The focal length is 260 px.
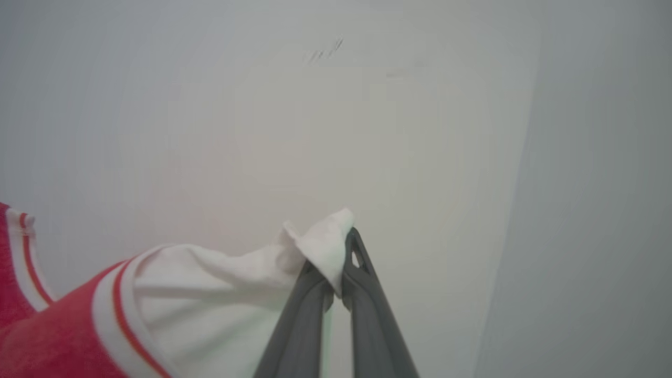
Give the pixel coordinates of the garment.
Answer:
[210, 293]

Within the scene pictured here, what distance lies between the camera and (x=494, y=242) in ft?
1.21

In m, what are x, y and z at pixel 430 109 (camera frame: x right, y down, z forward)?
(0.134, -0.111, 0.366)

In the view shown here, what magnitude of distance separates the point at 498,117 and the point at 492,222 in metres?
0.15

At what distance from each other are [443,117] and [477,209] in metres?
0.14

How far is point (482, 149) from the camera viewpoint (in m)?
0.37

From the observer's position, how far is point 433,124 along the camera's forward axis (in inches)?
14.49

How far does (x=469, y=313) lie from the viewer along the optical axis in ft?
1.23

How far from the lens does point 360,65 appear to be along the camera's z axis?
0.37m

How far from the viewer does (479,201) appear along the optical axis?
36.9 cm

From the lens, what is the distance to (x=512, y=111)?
359 mm

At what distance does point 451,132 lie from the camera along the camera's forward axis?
0.37 metres

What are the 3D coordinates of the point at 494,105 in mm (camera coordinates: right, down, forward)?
(220, -115, 359)
